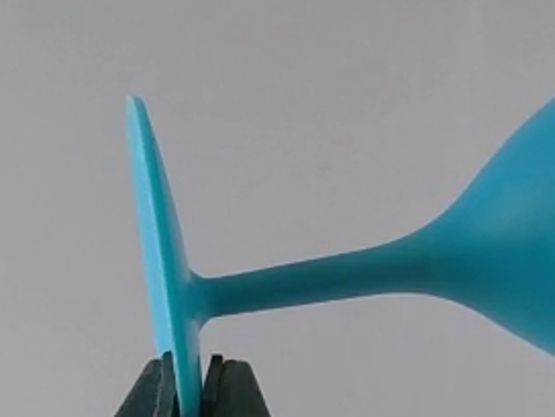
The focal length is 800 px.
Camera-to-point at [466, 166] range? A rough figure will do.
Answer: Roughly 24 inches
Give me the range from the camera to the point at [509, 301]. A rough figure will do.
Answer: Roughly 6 inches
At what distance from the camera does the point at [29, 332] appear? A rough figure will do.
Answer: Roughly 24 inches
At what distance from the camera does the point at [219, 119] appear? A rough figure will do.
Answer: Roughly 24 inches
